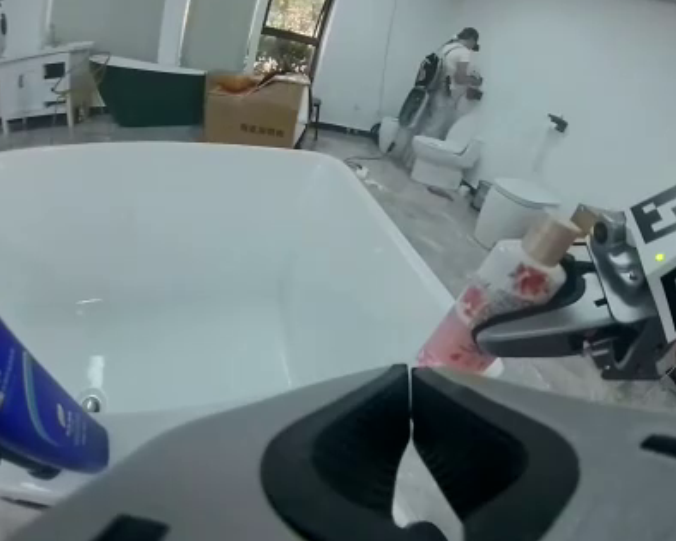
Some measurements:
Relative to the camera, the spot at (x=561, y=378) sits at a depth of 37.8 inches.
The spot at (x=484, y=40) appears at a camera distance of 80.7 inches.
Between the spot at (x=553, y=42) and the spot at (x=244, y=184), the one closer to the camera is the spot at (x=244, y=184).
